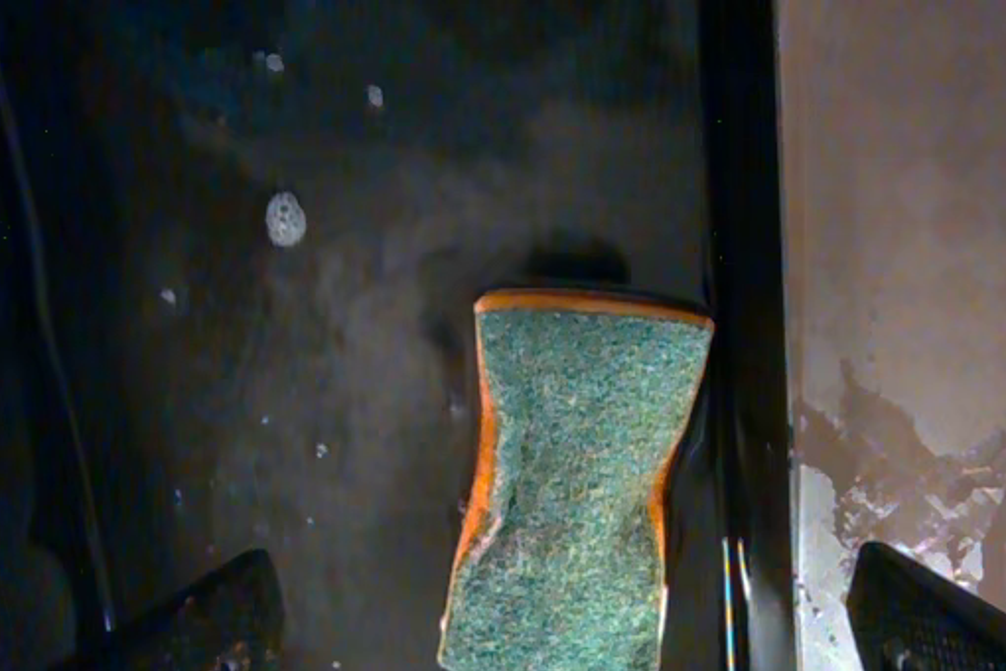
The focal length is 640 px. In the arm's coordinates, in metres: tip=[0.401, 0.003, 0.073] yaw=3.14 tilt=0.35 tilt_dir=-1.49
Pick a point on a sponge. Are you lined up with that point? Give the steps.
Sponge: pixel (592, 356)
Spot straight below the gripper: (571, 480)
Offset right in the image ≈ 0.005 m
Offset up in the image ≈ 0.029 m
Image right, in the arm's axes = (cos(yaw), sin(yaw)) = (cos(3.14), sin(3.14)) = (-1.000, 0.002)
Image up, in the arm's axes = (-sin(yaw), cos(yaw)) = (-0.002, -1.000)
Move = offset right × image right + offset up × image up = 0.005 × (-1.000, 0.002) + 0.029 × (-0.002, -1.000) = (-0.005, -0.029) m
Goal = tip + move = (0.401, 0.003) + (-0.005, -0.029) = (0.396, -0.026) m
Distance to move = √((-0.005)² + (-0.029)²) = 0.029 m
Lined up (within 0.02 m)? 0.029 ≥ 0.02, so no
